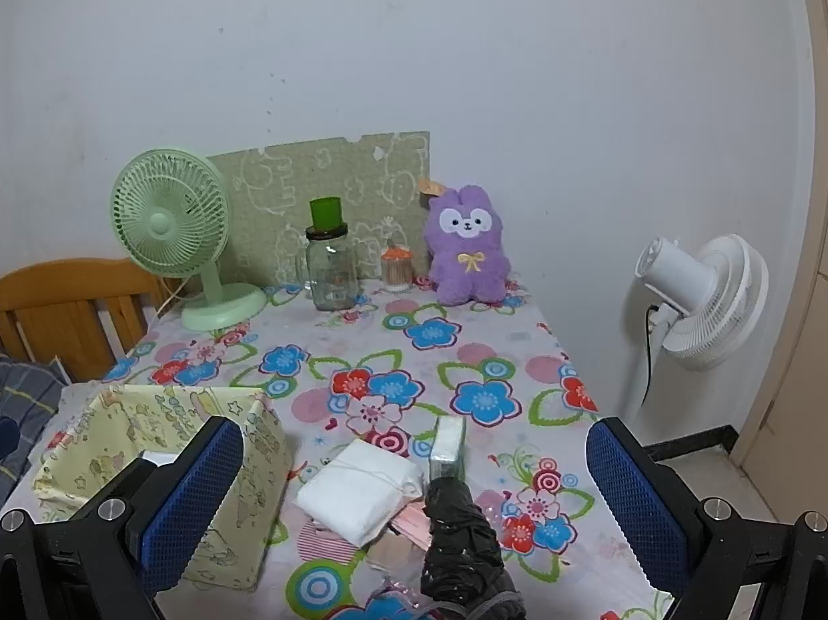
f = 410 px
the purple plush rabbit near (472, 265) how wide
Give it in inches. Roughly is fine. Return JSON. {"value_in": 5}
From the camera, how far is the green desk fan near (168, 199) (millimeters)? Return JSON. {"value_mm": 525}
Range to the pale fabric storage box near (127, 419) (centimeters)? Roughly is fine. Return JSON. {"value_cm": 35}
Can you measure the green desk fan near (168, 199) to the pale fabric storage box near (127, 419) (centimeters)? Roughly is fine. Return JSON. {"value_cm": 33}
